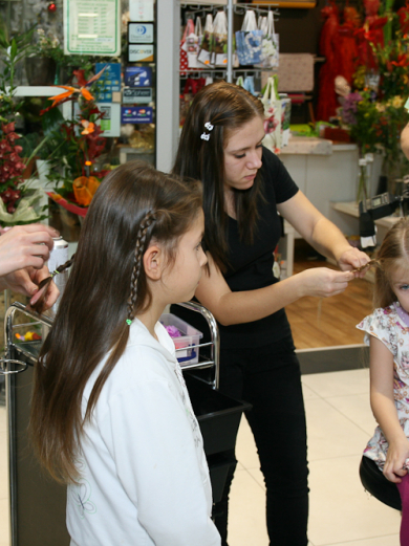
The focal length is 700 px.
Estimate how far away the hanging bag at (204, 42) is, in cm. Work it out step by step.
Endpoints: (208, 13), (206, 65)
Physical size ~ 29.6 cm
Size in the image = sqrt((208 - 206)**2 + (65 - 13)**2) = 52 px
Depth = focal length * physical size / size in the image = 700 * 29.6 / 52 = 398.5 cm
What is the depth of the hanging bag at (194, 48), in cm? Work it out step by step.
Endpoints: (189, 18), (193, 69)
Physical size ~ 29.2 cm
Size in the image = sqrt((193 - 189)**2 + (69 - 18)**2) = 51 px
Depth = focal length * physical size / size in the image = 700 * 29.2 / 51 = 400.8 cm
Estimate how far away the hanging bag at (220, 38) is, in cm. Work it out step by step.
Endpoints: (219, 10), (218, 66)
Physical size ~ 31.5 cm
Size in the image = sqrt((219 - 218)**2 + (66 - 10)**2) = 56 px
Depth = focal length * physical size / size in the image = 700 * 31.5 / 56 = 393.8 cm
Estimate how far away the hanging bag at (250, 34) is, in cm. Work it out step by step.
Endpoints: (249, 10), (249, 65)
Physical size ~ 31.5 cm
Size in the image = 65 - 10 = 55 px
Depth = focal length * physical size / size in the image = 700 * 31.5 / 55 = 400.9 cm
